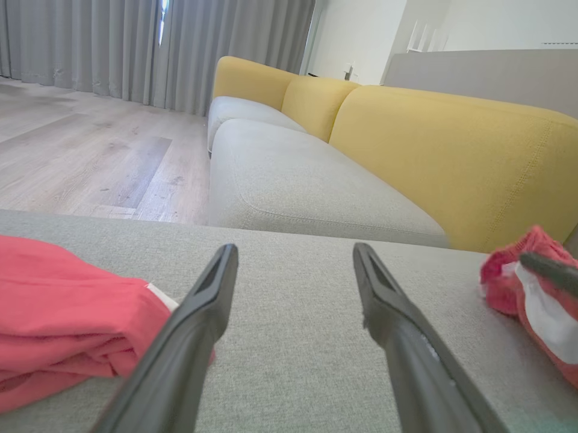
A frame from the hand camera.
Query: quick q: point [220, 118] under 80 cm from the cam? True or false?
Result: False
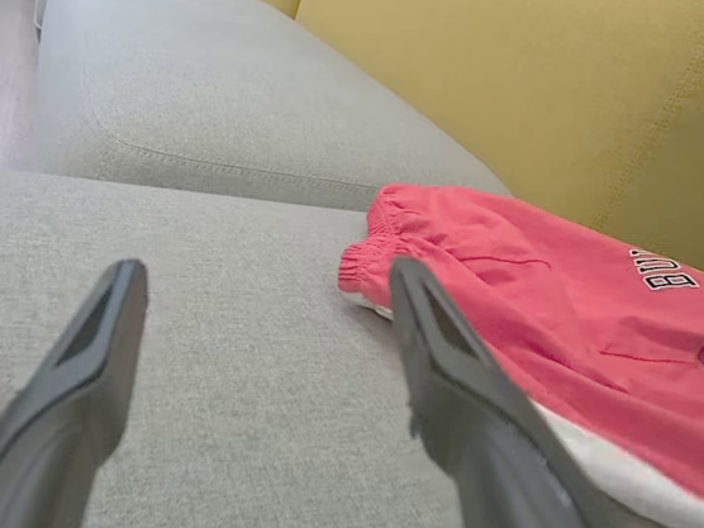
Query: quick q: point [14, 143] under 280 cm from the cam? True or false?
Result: True
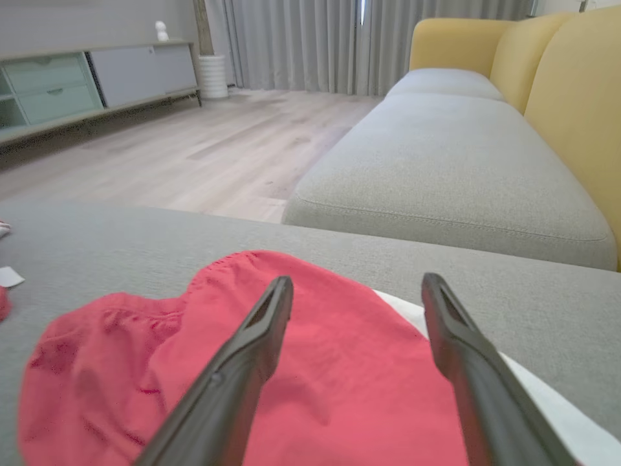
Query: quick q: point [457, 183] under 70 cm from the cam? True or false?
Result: True
